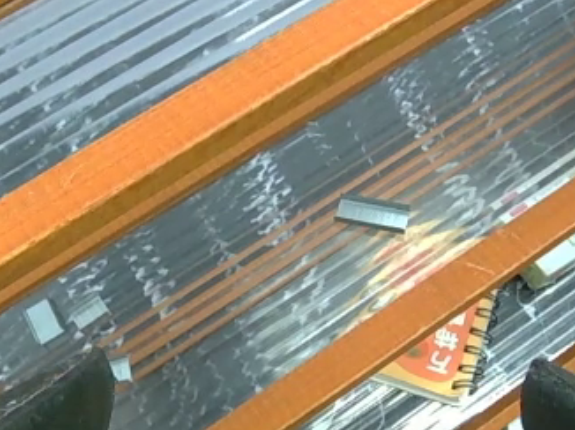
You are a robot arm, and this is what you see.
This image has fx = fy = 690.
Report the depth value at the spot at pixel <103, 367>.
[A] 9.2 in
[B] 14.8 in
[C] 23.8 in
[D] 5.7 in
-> D
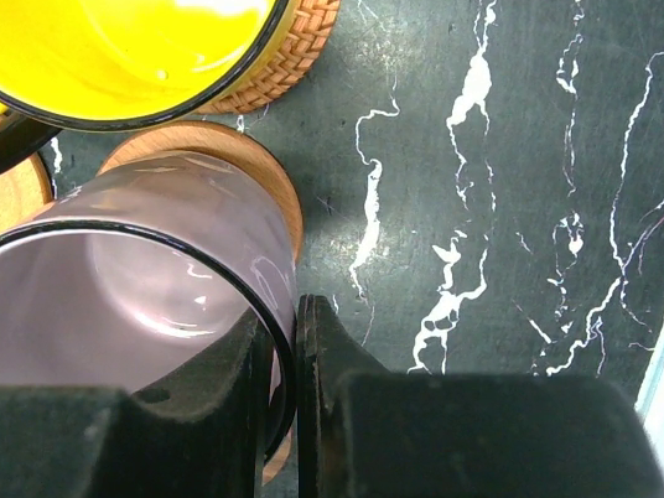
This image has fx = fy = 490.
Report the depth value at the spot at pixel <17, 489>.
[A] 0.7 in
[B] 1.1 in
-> B
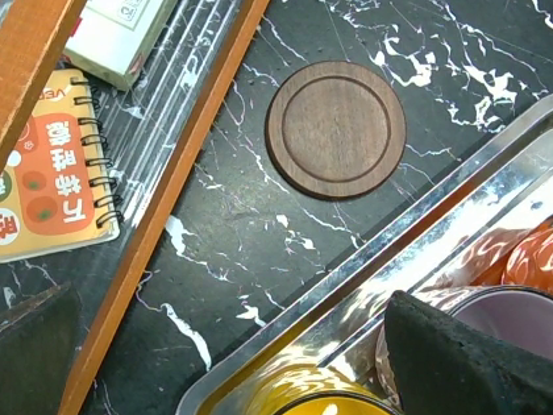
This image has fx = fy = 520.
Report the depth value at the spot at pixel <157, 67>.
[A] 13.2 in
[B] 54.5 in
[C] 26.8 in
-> A
